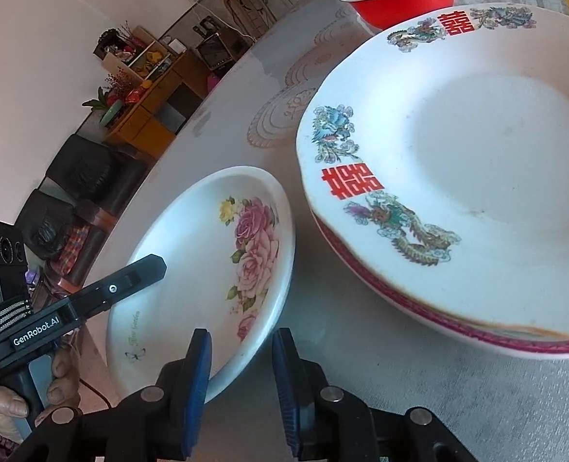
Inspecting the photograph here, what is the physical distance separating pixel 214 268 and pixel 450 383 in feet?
0.404

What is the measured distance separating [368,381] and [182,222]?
0.140 m

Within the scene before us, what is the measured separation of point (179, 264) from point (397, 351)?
5.27 inches

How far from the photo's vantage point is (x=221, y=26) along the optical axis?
6.840 ft

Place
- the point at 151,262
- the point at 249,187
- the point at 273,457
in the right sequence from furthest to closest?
1. the point at 151,262
2. the point at 249,187
3. the point at 273,457

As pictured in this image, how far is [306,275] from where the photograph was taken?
0.126 metres

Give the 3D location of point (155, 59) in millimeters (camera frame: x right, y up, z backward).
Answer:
(-1280, 1866, -2578)

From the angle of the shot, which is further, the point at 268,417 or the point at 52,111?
the point at 52,111

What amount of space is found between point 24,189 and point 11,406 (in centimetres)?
290.4

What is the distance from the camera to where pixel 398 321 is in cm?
9.2

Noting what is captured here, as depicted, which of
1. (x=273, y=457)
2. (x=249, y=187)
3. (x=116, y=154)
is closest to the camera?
(x=273, y=457)

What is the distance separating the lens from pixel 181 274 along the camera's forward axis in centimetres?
16.7

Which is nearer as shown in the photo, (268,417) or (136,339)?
(268,417)

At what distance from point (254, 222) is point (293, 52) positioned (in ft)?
0.862

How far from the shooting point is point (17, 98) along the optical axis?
1.739m

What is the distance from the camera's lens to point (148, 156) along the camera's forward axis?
2393mm

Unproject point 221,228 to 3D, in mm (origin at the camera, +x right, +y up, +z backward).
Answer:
(-35, 1, -163)

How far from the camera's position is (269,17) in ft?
5.990

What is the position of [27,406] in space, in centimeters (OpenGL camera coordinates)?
(-14.8, -10.2, -10.2)

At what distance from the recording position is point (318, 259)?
0.127 meters

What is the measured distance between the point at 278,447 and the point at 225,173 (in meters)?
0.131

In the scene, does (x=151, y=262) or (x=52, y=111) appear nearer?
(x=151, y=262)

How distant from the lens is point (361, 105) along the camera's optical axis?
0.127 metres
